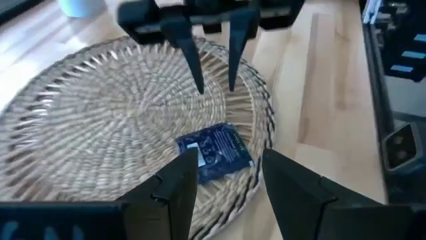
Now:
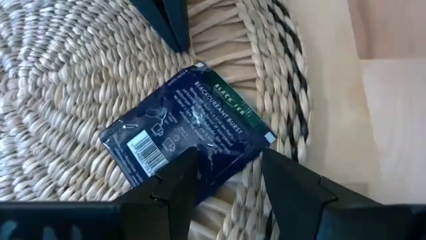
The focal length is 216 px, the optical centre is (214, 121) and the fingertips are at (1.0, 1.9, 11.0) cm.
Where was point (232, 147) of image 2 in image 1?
[233, 161]
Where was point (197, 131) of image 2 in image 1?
[220, 150]
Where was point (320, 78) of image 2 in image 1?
[278, 146]
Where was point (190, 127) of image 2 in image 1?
[217, 147]
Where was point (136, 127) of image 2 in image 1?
[191, 140]
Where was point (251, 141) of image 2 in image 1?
[242, 162]
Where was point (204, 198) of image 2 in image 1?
[213, 179]
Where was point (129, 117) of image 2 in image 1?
[189, 135]
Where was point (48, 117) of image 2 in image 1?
[150, 124]
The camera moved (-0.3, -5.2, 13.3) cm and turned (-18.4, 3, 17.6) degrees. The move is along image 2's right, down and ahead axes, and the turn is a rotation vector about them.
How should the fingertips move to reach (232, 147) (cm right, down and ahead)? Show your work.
In image 1: (233, 161)
Lens distortion: small
With the camera's turn undone = (233, 161) rotated by (18.4, -3, -17.6) degrees = (222, 86)
Parallax in y = 86 − 147 = -61 px
Pixels from centre = 86 − 121 = -35 px
Depth = (focal length × move down − pixels from centre × move ahead) ÷ parallax = (216 × (-5.2) − (-35) × 13.3) ÷ (-61) = (-1123.2 − (-465.5)) ÷ (-61) = -657.7 ÷ (-61) = 10.8 cm
Right of the camera = (x − centre x) × depth ÷ focal length = (232 − 214) × 10.8 ÷ 216 = 0.9 cm
Down from the camera = (y − centre y) × depth ÷ focal length = (147 − 121) × 10.8 ÷ 216 = 1.3 cm
From the fingertips = (right, down, depth) − fingertips = (0.9, 1.3, 10.8) − (1.0, 1.9, 11.0) = (-0.1, -0.6, -0.2) cm
Would the fingertips close on that exact spot? yes
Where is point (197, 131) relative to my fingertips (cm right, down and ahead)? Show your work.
In image 1: (220, 150)
Lens distortion: small
With the camera's turn undone = (220, 150) rotated by (18.4, -3, -17.6) degrees = (207, 80)
Parallax in y = 80 − 131 = -51 px
Pixels from centre = 80 − 121 = -41 px
Depth = (focal length × move down − pixels from centre × move ahead) ÷ parallax = (216 × (-5.2) − (-41) × 13.3) ÷ (-51) = (-1123.2 − (-545.3)) ÷ (-51) = -577.9 ÷ (-51) = 11.3 cm
Right of the camera = (x − centre x) × depth ÷ focal length = (197 − 214) × 11.3 ÷ 216 = -0.9 cm
Down from the camera = (y − centre y) × depth ÷ focal length = (131 − 121) × 11.3 ÷ 216 = 0.5 cm
From the fingertips = (right, down, depth) − fingertips = (-0.9, 0.5, 11.3) − (1.0, 1.9, 11.0) = (-1.9, -1.4, 0.3) cm
Would the fingertips close on that exact spot? maybe
